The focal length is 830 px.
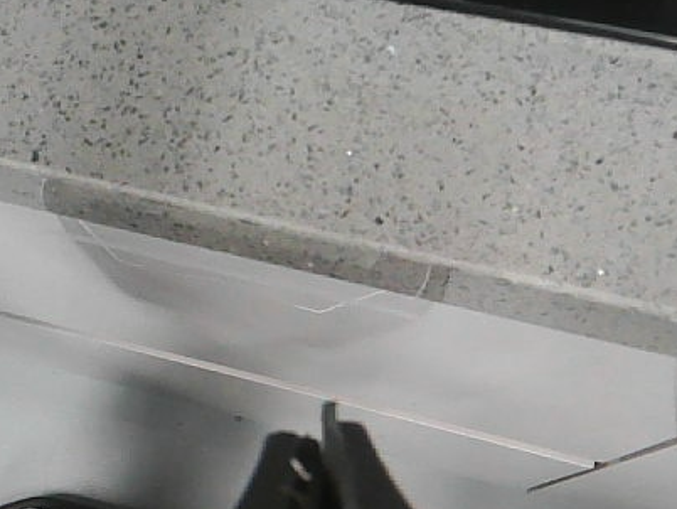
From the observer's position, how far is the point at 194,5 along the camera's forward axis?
282 millimetres

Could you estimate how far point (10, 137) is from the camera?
0.27m

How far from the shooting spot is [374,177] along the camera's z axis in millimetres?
260

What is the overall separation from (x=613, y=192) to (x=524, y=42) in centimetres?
5.8

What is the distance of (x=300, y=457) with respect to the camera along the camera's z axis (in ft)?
0.34

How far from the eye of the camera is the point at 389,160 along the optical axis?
0.858ft

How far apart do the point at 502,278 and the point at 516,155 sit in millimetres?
40

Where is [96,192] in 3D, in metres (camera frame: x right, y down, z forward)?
(-0.077, -0.020, 0.262)

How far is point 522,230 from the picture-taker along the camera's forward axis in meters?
0.25

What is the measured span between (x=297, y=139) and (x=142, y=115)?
0.05 meters

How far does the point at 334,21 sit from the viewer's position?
0.28 m

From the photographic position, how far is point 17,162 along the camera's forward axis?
26.4cm

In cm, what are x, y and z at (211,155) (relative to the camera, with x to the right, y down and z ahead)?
(-4.1, -3.2, 26.4)

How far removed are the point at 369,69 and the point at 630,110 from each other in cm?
8.2

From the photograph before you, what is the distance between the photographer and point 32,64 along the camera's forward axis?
27.7 centimetres

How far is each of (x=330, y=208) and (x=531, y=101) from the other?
0.07m

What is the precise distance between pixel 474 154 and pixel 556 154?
25 millimetres

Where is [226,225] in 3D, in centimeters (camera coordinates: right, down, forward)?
(-3.5, -0.9, 25.6)
